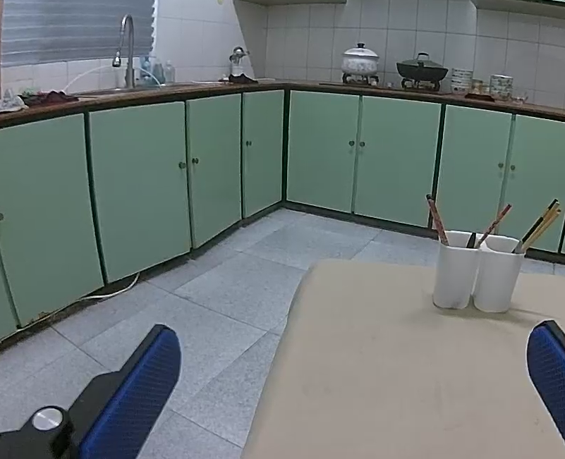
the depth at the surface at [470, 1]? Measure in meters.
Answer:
2.011
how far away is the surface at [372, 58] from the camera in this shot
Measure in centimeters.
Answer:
238.5
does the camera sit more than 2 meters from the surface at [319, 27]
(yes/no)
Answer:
yes
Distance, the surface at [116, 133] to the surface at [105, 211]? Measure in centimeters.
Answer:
29.8
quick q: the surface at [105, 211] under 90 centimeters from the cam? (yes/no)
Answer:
no
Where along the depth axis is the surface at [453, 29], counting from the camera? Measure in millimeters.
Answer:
2316
